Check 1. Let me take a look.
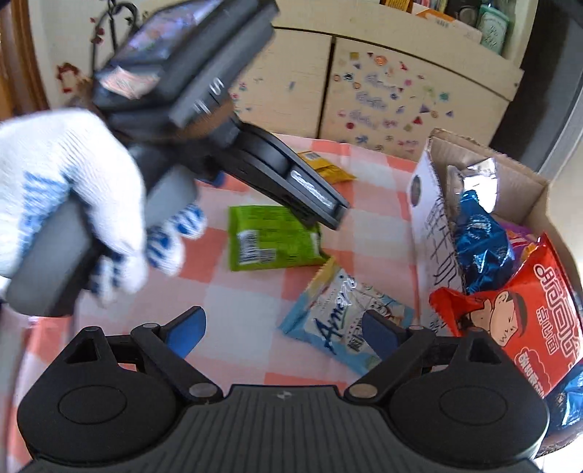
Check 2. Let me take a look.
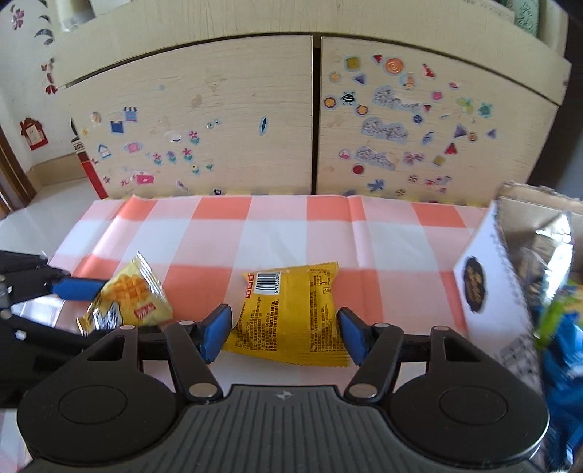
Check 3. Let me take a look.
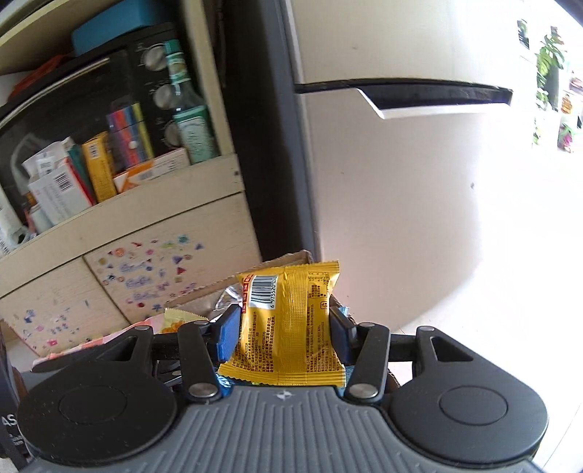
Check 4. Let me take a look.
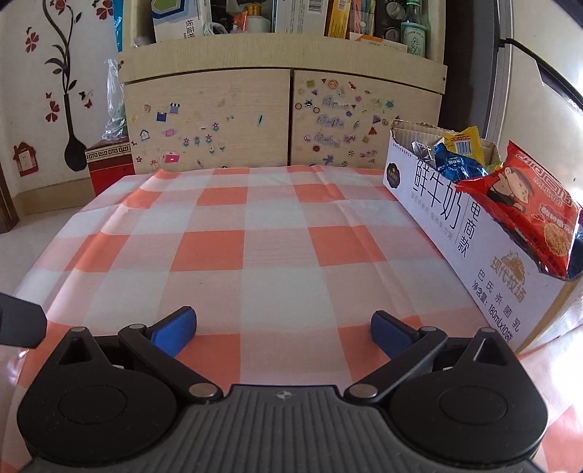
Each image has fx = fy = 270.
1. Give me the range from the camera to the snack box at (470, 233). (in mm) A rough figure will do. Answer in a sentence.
The depth is 165 millimetres.
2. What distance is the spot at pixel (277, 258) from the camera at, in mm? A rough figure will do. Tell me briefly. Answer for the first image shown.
204 millimetres from the camera.
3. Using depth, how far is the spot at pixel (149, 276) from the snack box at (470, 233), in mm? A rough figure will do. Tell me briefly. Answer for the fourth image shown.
~237 millimetres
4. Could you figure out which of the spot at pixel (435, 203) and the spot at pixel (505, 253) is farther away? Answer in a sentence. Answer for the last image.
It's the spot at pixel (435, 203).
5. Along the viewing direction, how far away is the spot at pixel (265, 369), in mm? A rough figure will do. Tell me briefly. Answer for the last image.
Looks like 127 millimetres.
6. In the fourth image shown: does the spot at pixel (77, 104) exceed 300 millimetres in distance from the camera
yes
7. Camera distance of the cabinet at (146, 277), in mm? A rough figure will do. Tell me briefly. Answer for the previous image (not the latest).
Depth: 382 millimetres.
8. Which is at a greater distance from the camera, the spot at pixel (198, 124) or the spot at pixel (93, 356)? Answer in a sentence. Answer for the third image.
The spot at pixel (198, 124) is the more distant one.
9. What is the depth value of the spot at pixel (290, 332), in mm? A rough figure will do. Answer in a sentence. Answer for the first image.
It's about 168 millimetres away.
